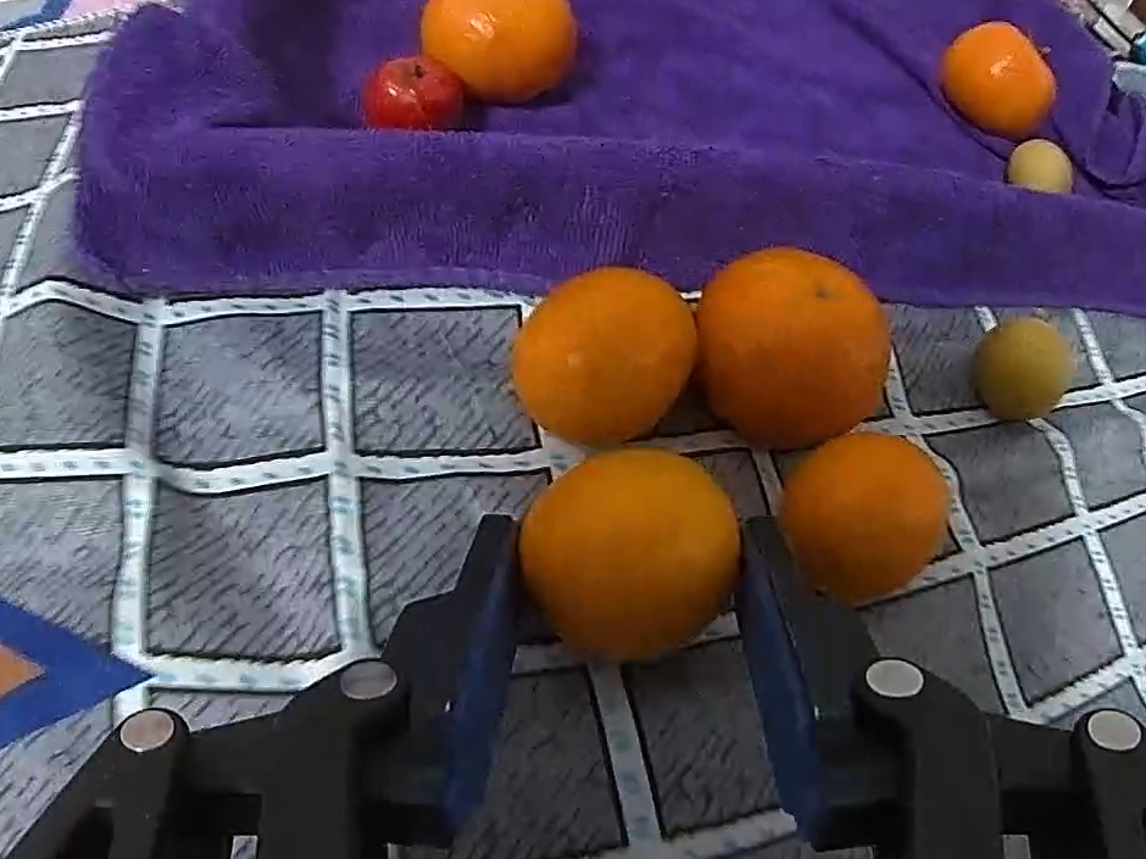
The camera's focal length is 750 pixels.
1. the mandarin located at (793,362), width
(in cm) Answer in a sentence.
The real width of the mandarin located at (793,362) is roughly 4 centimeters.
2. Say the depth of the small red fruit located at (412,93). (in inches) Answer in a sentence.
In this image, the depth of the small red fruit located at (412,93) is roughly 6 inches.
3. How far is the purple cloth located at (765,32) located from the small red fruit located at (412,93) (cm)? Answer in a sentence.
The actual distance between the purple cloth located at (765,32) and the small red fruit located at (412,93) is close to 14 centimeters.
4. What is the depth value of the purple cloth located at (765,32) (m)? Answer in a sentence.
Relative to the camera, the purple cloth located at (765,32) sits at a depth of 0.25 meters.
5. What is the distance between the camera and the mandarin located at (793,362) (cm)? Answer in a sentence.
Relative to the camera, the mandarin located at (793,362) sits at a depth of 14 centimeters.
